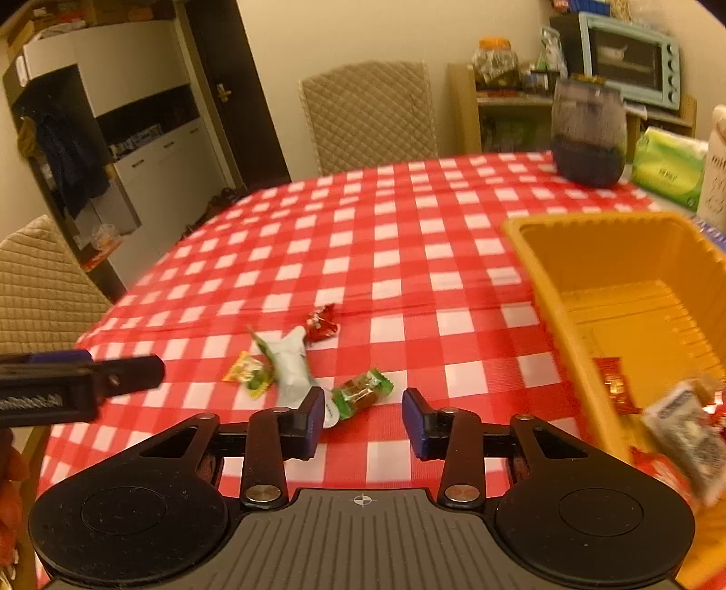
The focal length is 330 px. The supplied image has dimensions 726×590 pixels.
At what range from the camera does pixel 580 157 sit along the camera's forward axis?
1.227 ft

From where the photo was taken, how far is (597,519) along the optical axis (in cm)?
4.2

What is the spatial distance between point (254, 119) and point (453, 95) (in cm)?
224.3

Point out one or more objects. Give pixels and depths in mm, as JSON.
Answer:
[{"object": "orange plastic tray", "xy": [558, 313], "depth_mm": 168}, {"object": "red-and-white checked tablecloth", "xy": [390, 254], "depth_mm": 357}, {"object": "long white-and-green packet", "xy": [293, 368], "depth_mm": 237}, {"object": "small red candy", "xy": [322, 322], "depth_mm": 280}, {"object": "yellow-and-green candy", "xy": [247, 375], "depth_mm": 256}, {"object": "green-wrapped candy", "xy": [363, 393], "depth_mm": 222}]

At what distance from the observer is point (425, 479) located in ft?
0.597

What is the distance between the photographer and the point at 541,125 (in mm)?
1071

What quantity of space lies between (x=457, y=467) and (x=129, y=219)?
2.391m

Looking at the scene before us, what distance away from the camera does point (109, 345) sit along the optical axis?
0.344 m

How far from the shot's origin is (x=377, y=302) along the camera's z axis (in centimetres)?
30.4

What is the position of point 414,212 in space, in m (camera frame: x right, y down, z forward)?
(0.066, -0.128, 0.412)

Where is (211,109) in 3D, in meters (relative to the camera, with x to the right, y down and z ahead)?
(-1.357, -1.834, 2.427)

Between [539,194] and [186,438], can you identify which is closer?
[186,438]

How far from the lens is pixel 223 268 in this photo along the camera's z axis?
0.419 m

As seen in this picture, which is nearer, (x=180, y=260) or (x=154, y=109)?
(x=180, y=260)

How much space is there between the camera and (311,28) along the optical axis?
3.065ft

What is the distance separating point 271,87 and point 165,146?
148.4 cm

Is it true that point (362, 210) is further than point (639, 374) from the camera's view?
Yes

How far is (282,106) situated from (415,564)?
1466 millimetres
